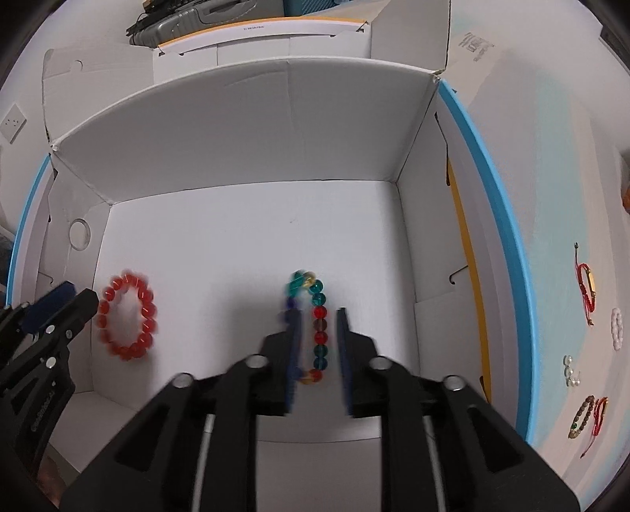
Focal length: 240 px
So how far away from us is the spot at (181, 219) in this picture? 0.201 meters.
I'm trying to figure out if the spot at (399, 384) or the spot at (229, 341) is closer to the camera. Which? The spot at (399, 384).
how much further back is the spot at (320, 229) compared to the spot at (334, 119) 0.050 meters.
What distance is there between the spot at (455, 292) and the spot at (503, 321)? 0.043 meters.
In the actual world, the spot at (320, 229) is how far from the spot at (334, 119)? 0.088 meters.
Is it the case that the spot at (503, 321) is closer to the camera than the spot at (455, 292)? Yes.
